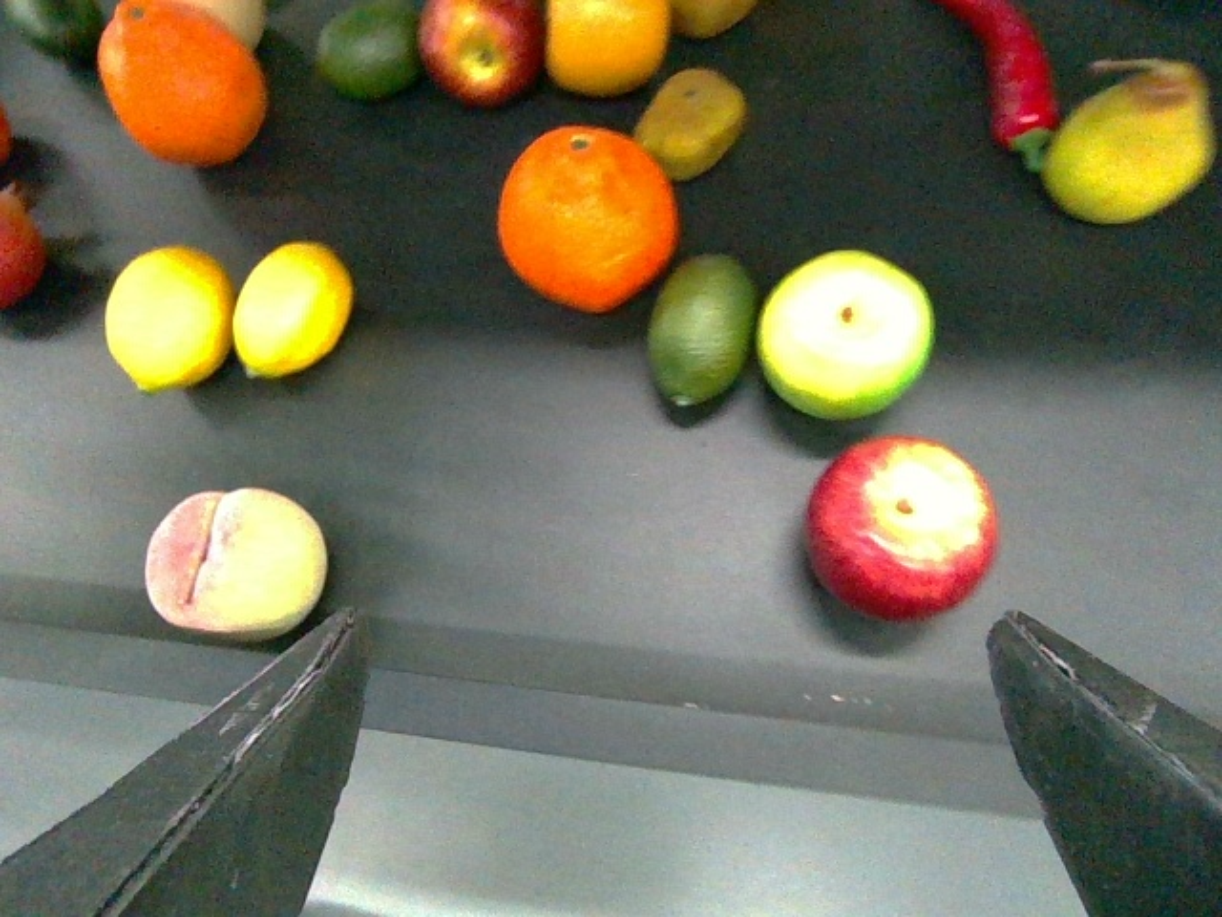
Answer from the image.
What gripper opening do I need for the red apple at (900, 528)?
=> Approximately 8.1 cm
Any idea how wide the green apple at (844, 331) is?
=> Approximately 8.8 cm
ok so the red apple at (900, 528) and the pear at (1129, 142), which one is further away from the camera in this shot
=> The pear
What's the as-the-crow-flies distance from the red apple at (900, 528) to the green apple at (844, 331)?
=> Approximately 10.2 cm
